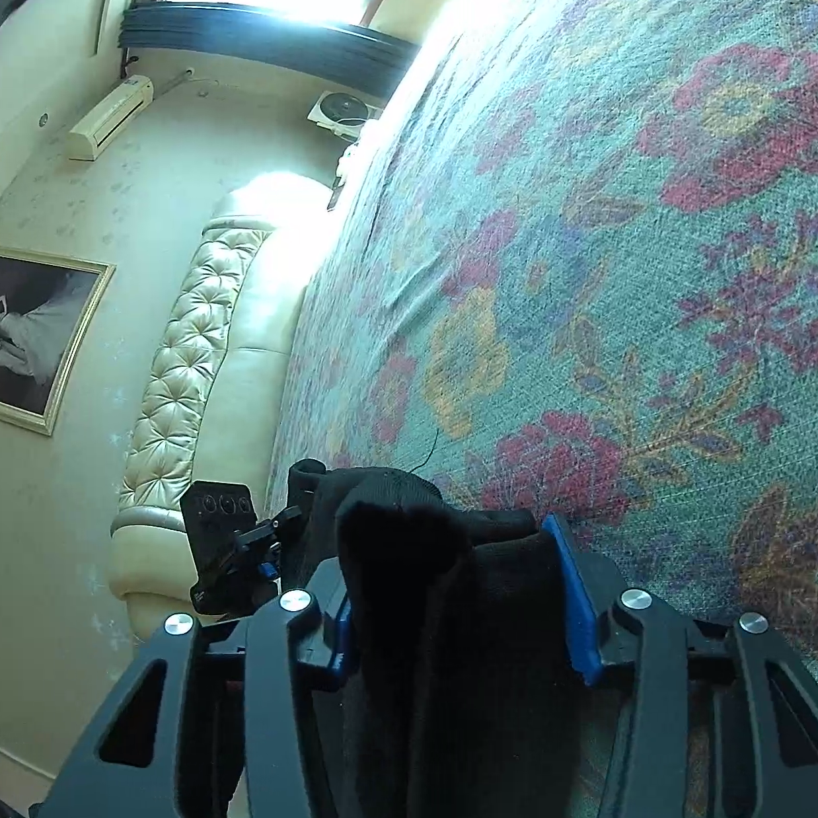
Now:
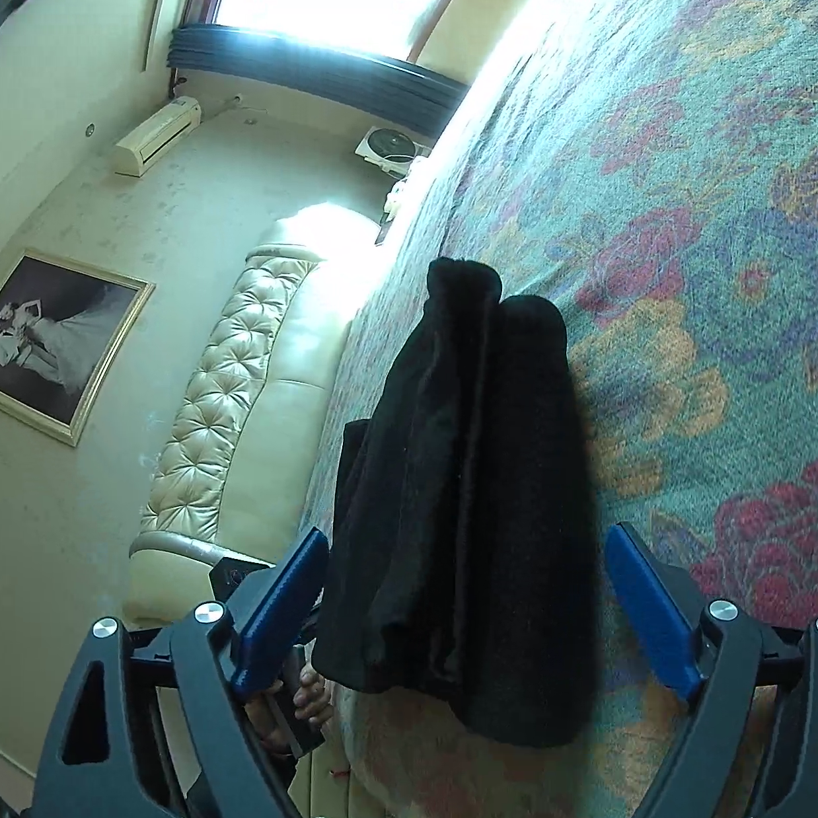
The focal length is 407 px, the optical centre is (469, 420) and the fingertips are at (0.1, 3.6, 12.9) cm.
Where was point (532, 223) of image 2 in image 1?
[430, 212]
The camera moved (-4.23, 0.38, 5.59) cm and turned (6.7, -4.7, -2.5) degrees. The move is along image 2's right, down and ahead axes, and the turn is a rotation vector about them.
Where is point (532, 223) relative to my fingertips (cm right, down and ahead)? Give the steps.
Same point in image 1: (430, 212)
Lens distortion: too large to triangulate
Depth ≈ 23.4 cm
Right of the camera ≈ 4.0 cm
Down from the camera ≈ -12.5 cm
From the fingertips = (right, down, depth) - fingertips = (4.0, -12.5, 23.4) - (0.1, 3.6, 12.9) = (3.9, -16.1, 10.5) cm
Is that point where the fingertips would close? no
